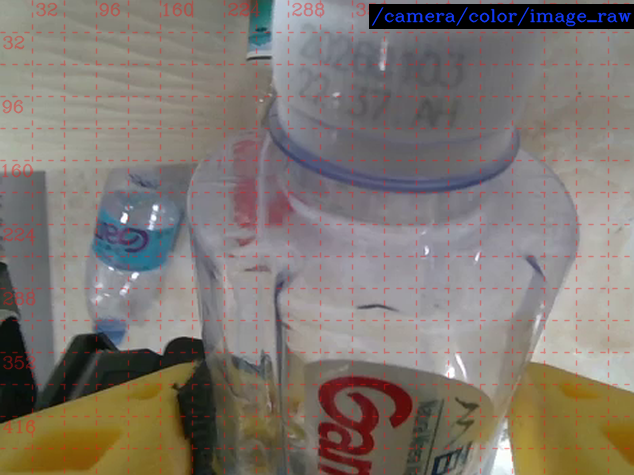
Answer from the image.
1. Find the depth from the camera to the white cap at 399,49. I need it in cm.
Around 6.8 centimetres.
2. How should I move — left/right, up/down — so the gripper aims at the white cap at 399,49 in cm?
I'd say 0.5 centimetres right and 5.9 centimetres up.
